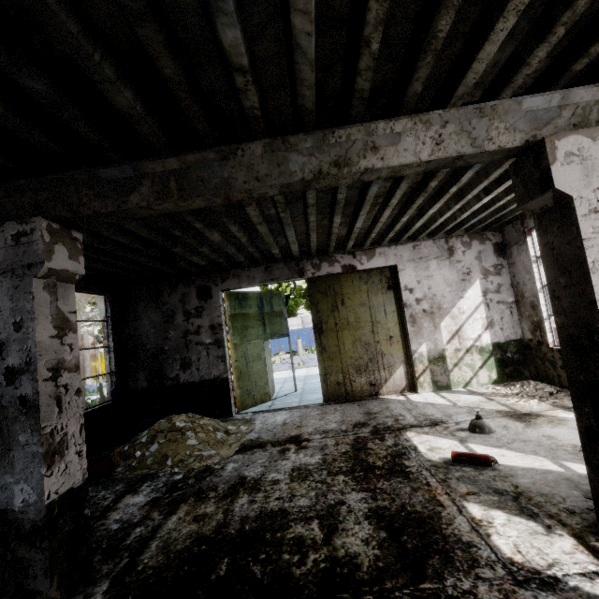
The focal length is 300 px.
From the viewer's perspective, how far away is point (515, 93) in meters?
3.36

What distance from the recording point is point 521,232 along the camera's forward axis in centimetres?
816

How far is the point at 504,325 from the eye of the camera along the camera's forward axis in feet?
28.9

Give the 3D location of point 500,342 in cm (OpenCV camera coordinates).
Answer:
(588, 125, 877)

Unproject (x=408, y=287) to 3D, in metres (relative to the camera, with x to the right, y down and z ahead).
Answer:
(3.29, -0.35, 9.05)

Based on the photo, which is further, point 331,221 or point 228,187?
point 331,221

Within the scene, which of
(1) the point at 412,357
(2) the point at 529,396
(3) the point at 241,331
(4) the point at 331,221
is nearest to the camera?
(4) the point at 331,221

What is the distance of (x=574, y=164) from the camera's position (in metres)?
2.89

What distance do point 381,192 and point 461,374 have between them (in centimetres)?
618

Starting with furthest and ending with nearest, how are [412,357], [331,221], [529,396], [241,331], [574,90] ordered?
[241,331] → [412,357] → [529,396] → [331,221] → [574,90]

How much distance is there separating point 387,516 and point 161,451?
190 inches

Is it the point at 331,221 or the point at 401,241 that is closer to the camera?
the point at 331,221

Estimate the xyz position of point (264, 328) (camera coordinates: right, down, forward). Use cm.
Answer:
(-125, 105, 1066)

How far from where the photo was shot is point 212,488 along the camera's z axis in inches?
193

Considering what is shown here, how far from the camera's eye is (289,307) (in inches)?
1564

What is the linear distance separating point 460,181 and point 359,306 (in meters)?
4.88

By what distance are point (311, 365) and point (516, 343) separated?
1199cm

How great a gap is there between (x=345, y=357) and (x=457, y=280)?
13.4 ft

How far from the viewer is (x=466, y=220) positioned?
7887 mm

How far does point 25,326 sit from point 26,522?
6.27 feet

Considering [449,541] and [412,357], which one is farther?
[412,357]

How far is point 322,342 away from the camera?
368 inches

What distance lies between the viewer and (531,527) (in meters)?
3.15
